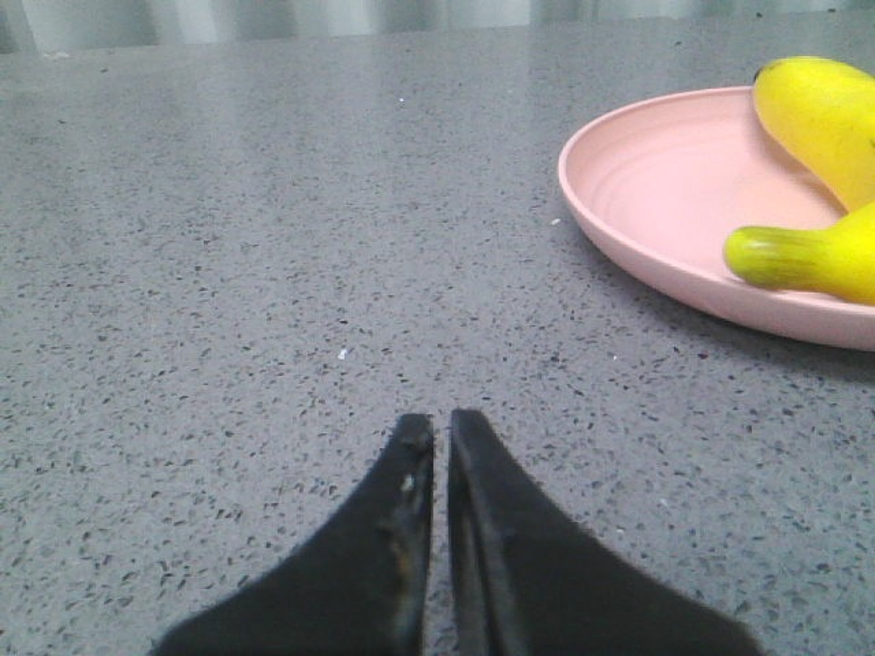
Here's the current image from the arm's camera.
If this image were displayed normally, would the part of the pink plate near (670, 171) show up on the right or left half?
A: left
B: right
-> B
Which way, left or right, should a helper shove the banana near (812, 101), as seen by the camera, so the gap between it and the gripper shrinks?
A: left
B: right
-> A
